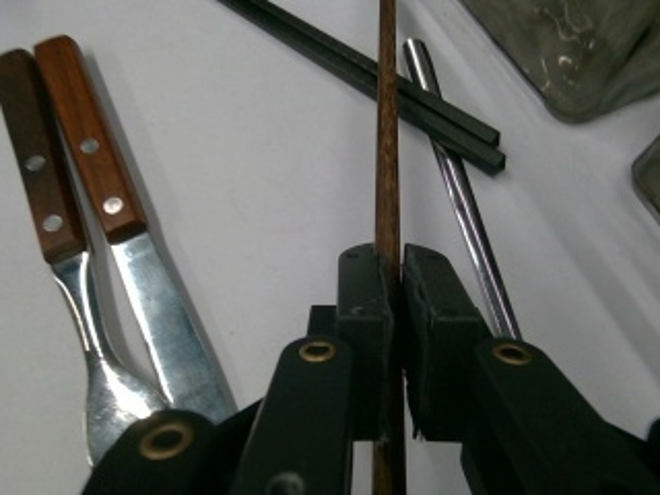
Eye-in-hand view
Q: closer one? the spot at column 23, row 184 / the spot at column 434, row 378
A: The spot at column 434, row 378 is nearer.
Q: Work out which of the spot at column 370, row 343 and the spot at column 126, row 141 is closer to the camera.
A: The spot at column 370, row 343, it seems.
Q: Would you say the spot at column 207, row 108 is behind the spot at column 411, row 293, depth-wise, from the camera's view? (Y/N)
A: Y.
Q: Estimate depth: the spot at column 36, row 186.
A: 149 millimetres.
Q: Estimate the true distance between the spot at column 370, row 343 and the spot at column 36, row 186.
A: ~133 millimetres
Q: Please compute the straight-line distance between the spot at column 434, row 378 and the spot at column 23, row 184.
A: My estimate is 147 millimetres.
